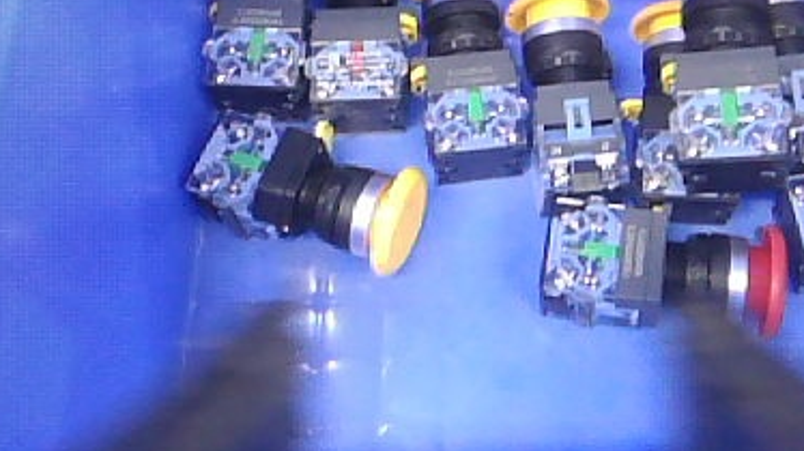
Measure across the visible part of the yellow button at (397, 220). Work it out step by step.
Real size: about 3.6 cm
Opposite edges: (380, 273), (414, 169)
Size in the image = sqrt((414 - 380)^2 + (273 - 169)^2) = 109 px
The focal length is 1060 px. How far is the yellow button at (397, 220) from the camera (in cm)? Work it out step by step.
Depth = focal length * real size / size in the image = 1060 * 3.6 / 109 = 35.0 cm
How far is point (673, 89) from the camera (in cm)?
34.6
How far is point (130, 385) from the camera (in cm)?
31.1
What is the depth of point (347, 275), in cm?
36.5
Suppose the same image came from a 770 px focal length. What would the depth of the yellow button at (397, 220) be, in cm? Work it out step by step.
Depth = focal length * real size / size in the image = 770 * 3.6 / 109 = 25.4 cm
